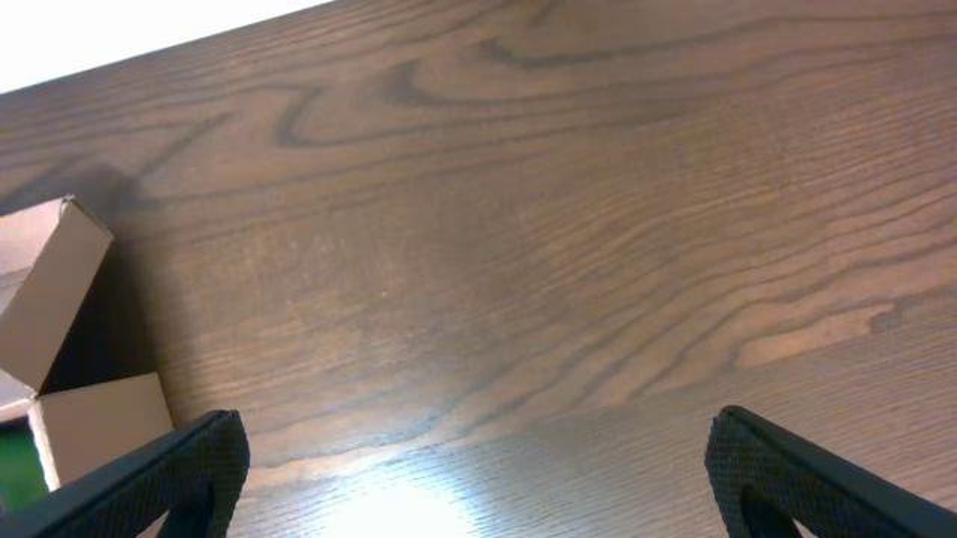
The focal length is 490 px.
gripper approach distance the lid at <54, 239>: 0.21m.
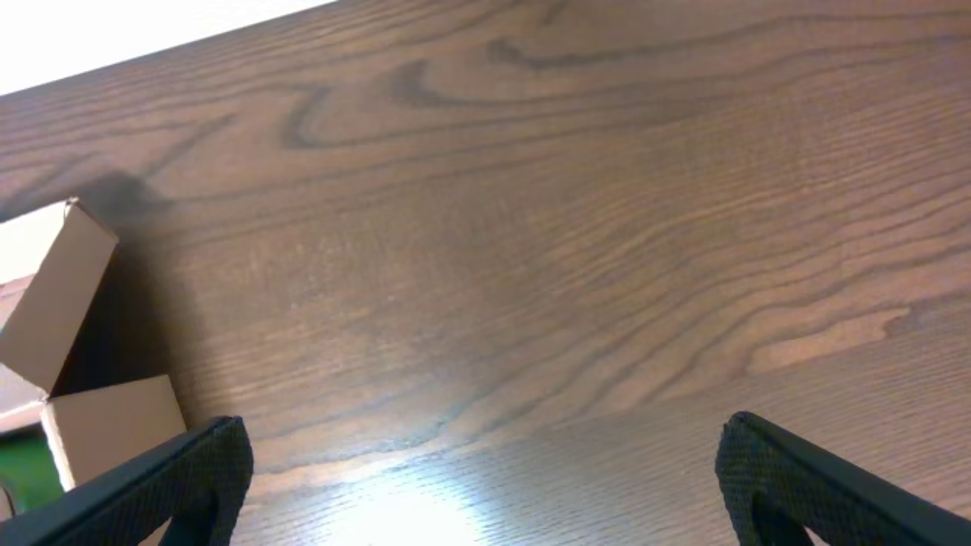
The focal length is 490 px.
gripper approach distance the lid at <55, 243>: 0.21m.
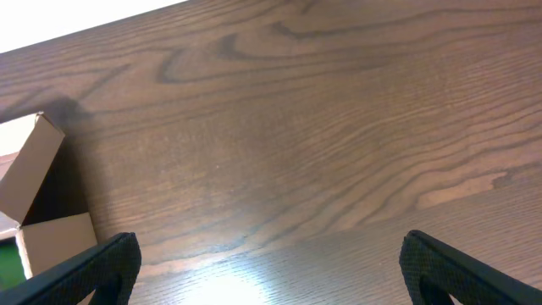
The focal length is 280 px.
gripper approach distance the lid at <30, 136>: 0.21m.
